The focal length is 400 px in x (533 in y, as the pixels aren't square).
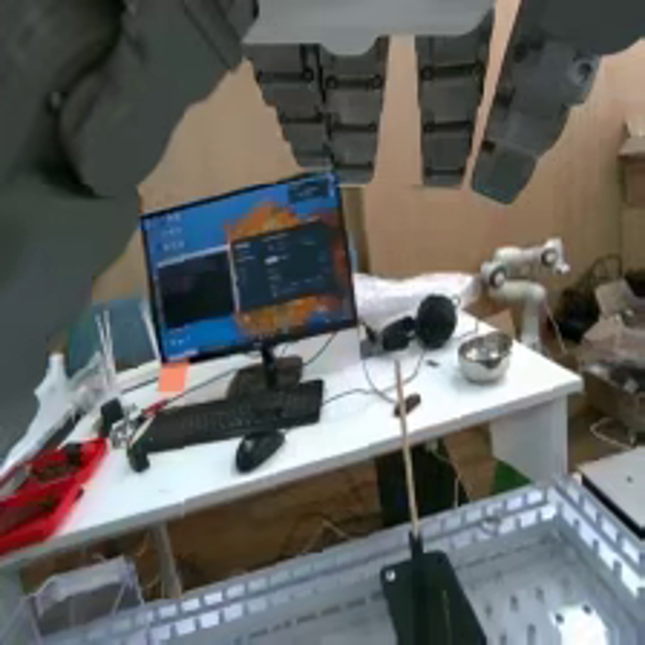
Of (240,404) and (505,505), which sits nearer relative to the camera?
(505,505)

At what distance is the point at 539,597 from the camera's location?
13.67 inches

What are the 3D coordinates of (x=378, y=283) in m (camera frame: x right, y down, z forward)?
(0.146, -0.079, 1.112)

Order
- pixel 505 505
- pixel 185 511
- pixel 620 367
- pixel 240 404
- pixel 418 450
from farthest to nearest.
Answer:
pixel 620 367 → pixel 418 450 → pixel 240 404 → pixel 185 511 → pixel 505 505

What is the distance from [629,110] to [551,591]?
3324mm

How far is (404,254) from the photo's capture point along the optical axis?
2.634m

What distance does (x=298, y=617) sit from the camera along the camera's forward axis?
1.251 ft

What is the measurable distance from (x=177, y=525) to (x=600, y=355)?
7.276 ft

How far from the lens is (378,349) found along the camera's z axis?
111.6 cm

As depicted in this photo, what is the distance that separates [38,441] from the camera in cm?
110.8

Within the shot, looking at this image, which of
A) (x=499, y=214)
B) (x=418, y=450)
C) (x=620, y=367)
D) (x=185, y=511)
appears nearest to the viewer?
(x=185, y=511)

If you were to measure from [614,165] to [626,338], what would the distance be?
1.339 m

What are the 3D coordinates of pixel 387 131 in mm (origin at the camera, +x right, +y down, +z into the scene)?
(383, -906, 2493)

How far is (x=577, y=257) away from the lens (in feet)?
9.416

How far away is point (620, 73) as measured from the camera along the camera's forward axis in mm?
2700

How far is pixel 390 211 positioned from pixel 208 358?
5.834ft

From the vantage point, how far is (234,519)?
192.9 cm

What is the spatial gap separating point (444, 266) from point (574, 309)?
3.362 ft

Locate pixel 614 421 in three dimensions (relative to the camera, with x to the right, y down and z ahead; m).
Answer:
(1.452, 0.384, 1.972)

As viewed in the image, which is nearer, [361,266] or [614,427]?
[614,427]

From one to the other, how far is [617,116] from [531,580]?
3.267 metres

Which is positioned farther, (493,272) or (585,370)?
(493,272)

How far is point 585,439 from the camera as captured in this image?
1.985 m
